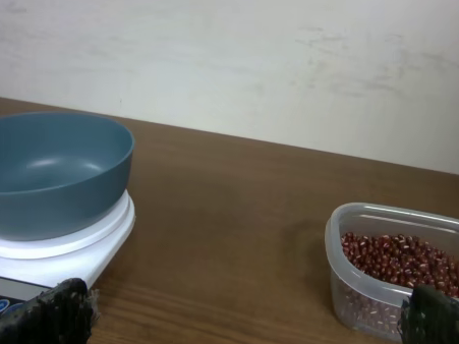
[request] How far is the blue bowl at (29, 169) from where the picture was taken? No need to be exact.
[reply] 0.37 meters.
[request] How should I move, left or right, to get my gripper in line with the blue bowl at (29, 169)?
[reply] Left, I think.
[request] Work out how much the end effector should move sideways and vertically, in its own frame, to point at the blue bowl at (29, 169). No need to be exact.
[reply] You'd move 0.25 meters left and 0.07 meters down.
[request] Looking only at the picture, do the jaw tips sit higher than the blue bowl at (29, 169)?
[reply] No.
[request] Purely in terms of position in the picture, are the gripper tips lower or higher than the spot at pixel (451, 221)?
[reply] In the picture, the gripper tips appear lower than the spot at pixel (451, 221).
